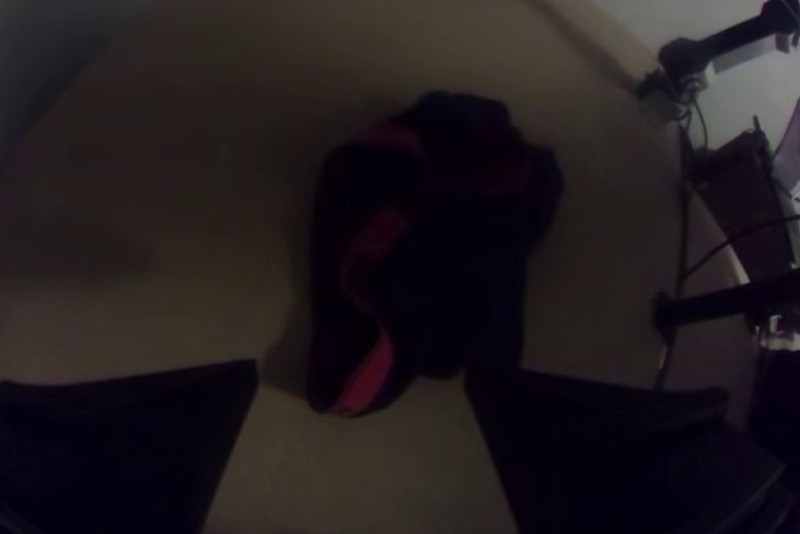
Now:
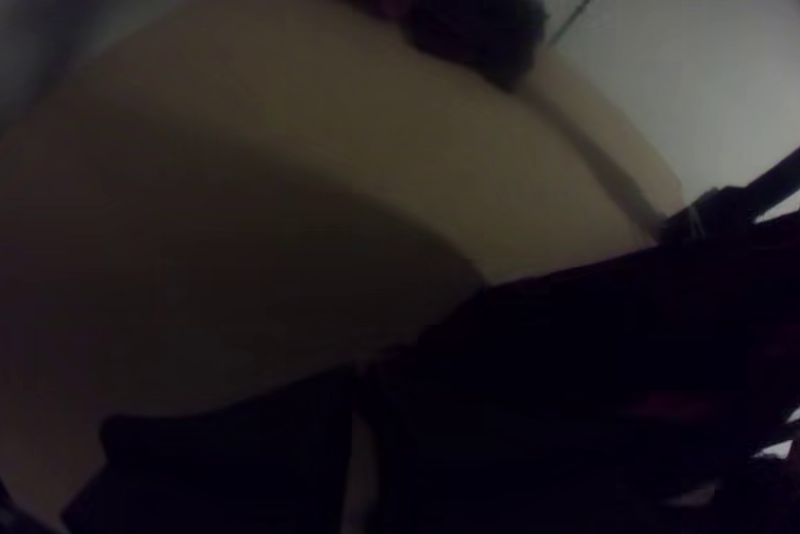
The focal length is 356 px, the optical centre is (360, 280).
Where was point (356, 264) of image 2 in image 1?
[373, 72]
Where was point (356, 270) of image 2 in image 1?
[373, 75]
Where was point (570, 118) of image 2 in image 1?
[541, 9]
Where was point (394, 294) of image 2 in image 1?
[398, 86]
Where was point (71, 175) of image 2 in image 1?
[181, 49]
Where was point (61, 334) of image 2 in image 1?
[180, 121]
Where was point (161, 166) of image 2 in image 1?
[245, 37]
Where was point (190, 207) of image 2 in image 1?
[268, 52]
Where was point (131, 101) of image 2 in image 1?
[215, 10]
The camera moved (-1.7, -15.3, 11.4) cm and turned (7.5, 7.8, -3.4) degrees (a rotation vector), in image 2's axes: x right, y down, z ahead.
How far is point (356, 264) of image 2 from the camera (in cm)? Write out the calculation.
Same point in image 1: (373, 72)
Lens distortion: too large to triangulate
Estimated depth ≈ 21.8 cm
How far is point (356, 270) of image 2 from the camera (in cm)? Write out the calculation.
Same point in image 1: (373, 75)
Lens distortion: too large to triangulate
Estimated depth ≈ 21.7 cm
